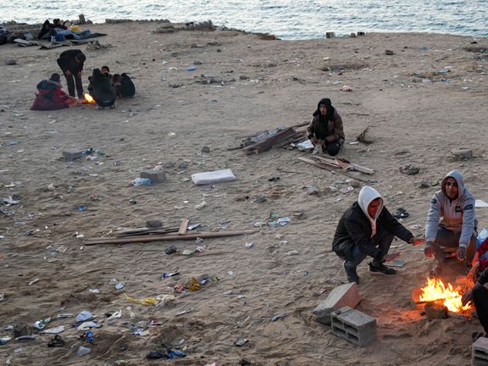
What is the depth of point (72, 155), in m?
10.750
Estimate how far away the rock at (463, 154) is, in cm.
978.1
